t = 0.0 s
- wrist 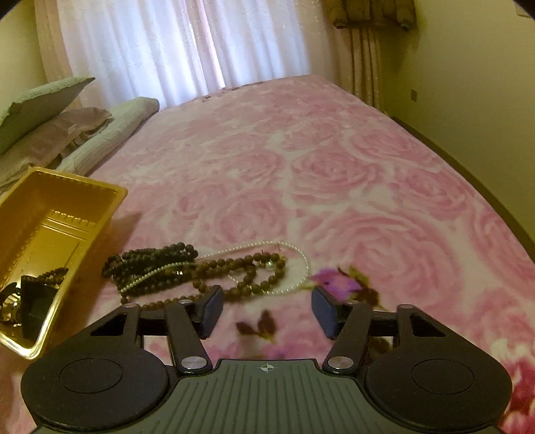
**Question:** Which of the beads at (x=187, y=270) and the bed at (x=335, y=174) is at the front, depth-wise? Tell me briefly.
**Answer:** The beads is nearer the lens.

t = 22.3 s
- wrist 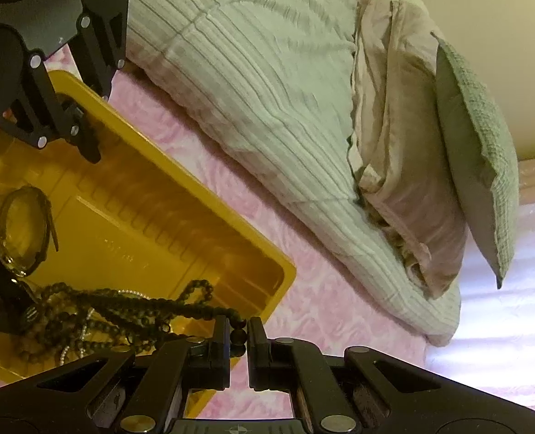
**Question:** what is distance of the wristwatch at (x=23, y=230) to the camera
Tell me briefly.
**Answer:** It's about 203 millimetres away.

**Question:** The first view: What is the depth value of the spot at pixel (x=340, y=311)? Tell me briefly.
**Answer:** About 92 millimetres from the camera.

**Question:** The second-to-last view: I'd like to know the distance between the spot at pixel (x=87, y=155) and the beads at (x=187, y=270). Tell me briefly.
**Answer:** ~647 millimetres

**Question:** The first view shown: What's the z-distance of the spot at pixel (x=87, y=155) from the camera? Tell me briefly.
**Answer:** About 584 millimetres from the camera.

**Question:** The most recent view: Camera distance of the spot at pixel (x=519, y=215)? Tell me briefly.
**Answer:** Depth: 1604 millimetres.

